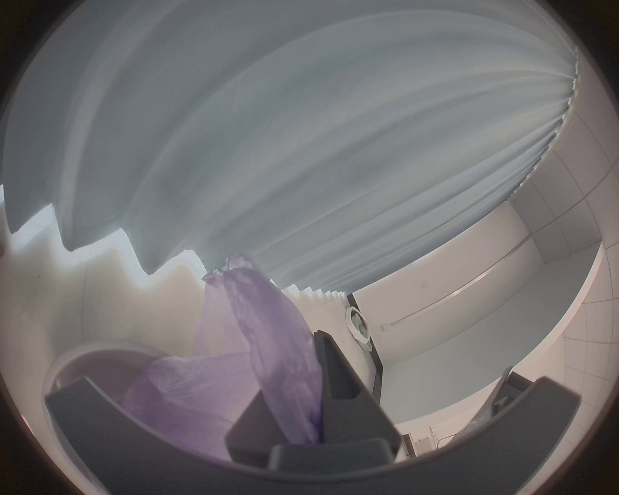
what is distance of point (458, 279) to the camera ~1.59 meters
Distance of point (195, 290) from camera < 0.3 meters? Nope
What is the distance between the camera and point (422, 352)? ~1.61 meters
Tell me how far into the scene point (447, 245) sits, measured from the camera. ~1.71 meters
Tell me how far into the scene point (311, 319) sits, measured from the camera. ~1.01 meters
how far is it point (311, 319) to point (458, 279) ~1.88 meters
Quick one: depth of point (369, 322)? ~1.97 meters
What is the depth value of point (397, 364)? ~1.65 meters
